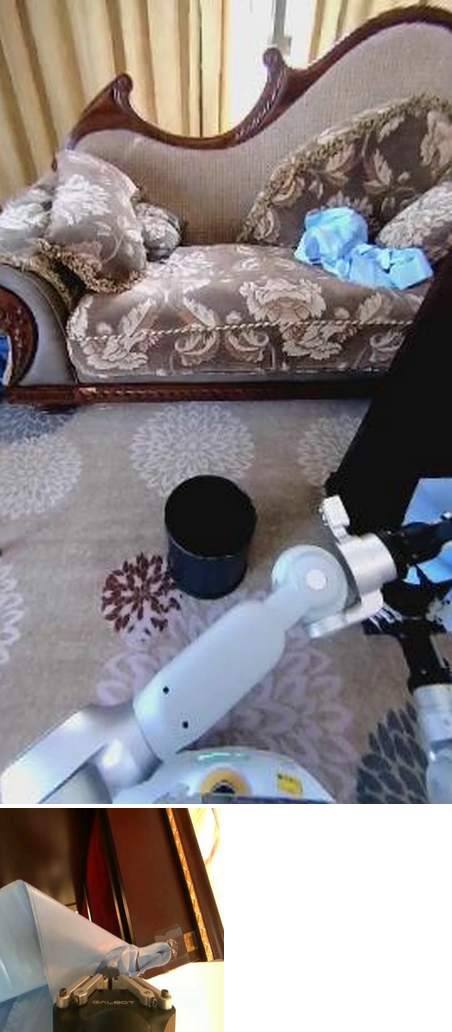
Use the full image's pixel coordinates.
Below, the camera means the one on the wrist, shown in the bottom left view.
The distance between the camera and the garbage bag at (20,948) comes out to 0.191 m.
Point (18,908) lies at roughly 0.179 m from the camera.
Seen from the camera, point (112,951) lies at a depth of 0.215 m.
In camera coordinates, point (121,854) has a depth of 0.294 m.
The 3D distance between the garbage bag at (20,948) and point (121,842) comes to 0.226 m.
